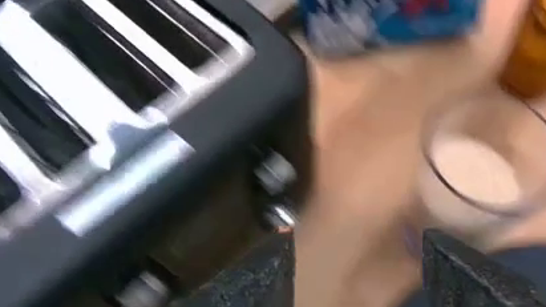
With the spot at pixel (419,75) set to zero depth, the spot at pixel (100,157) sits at -22 cm.
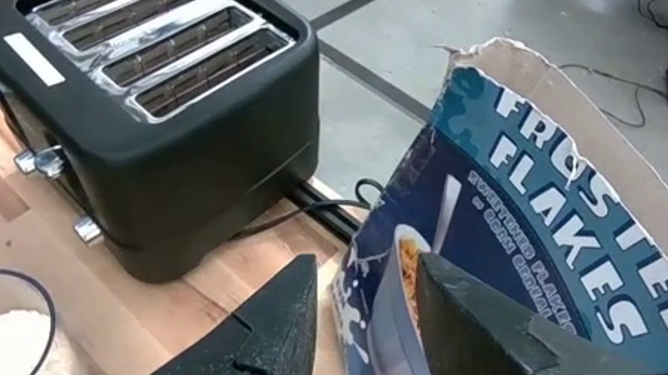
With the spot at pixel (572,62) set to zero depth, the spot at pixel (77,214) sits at -176 cm.
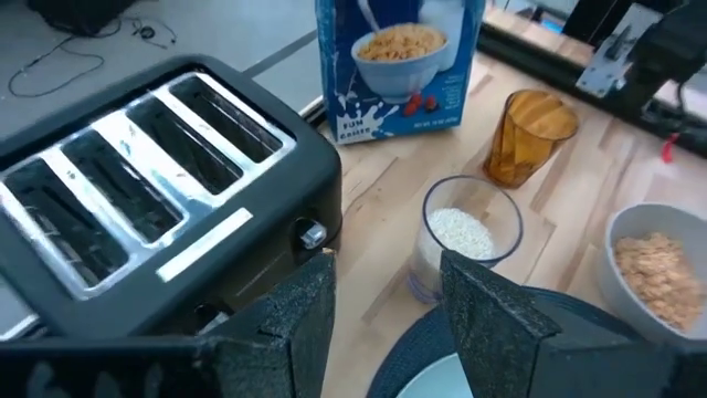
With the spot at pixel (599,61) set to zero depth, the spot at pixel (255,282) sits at -35 cm.
